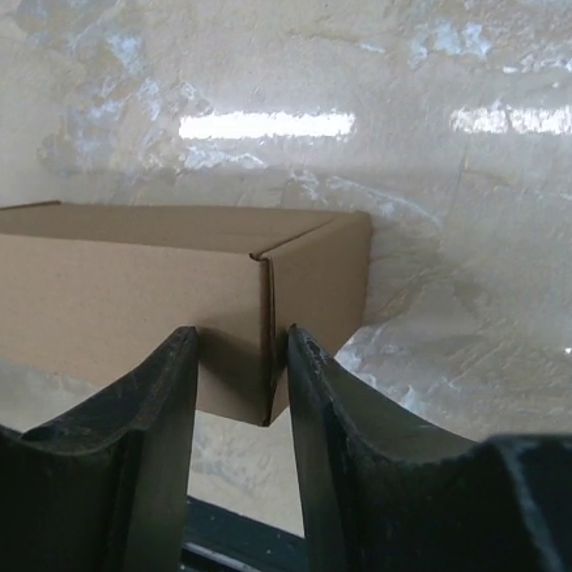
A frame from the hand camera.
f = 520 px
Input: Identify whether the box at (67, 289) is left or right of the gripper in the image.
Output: Left.
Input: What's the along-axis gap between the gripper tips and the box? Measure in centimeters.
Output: About 2.4 cm.
